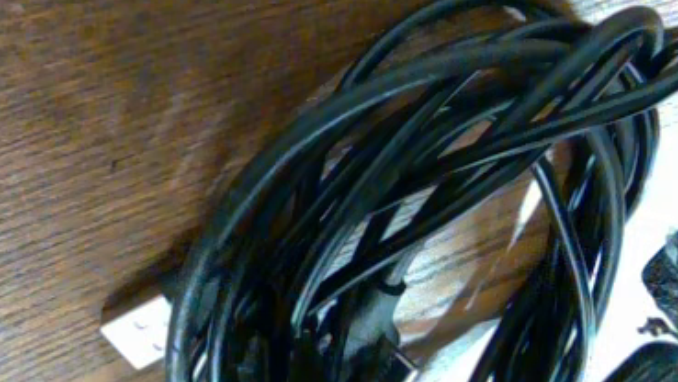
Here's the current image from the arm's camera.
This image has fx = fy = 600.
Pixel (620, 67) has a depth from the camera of 10 cm.
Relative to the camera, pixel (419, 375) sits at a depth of 15 cm.
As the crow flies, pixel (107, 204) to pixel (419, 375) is 9 cm.
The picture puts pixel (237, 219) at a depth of 9 cm.
